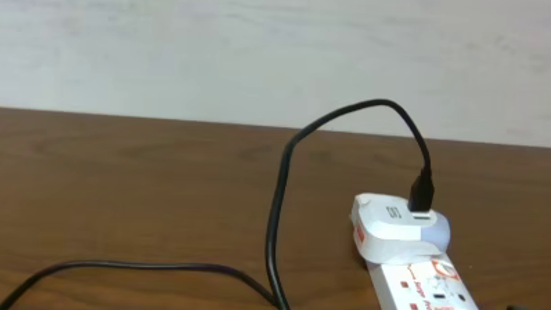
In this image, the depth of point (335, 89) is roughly sixty centimetres.
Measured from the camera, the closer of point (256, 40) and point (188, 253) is point (188, 253).
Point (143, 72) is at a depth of fifty-seven centimetres.
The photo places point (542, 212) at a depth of forty-seven centimetres.
